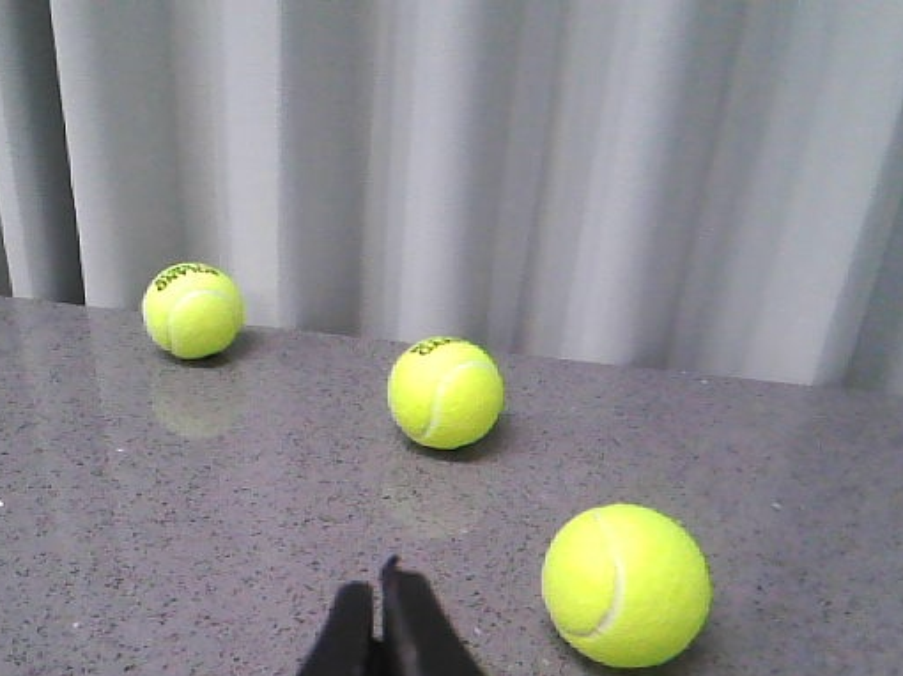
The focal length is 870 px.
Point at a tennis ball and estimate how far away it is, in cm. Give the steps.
Position in the image: (627, 588)
Endpoints: (542, 585), (709, 585)
Size in the image = 709 - 542 = 167 px
Physical size ~ 6.6 cm
Depth = focal length * physical size / size in the image = 870 * 6.6 / 167 = 34.4 cm
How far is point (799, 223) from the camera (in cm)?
60.2
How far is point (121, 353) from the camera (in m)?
0.626
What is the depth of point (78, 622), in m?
0.382
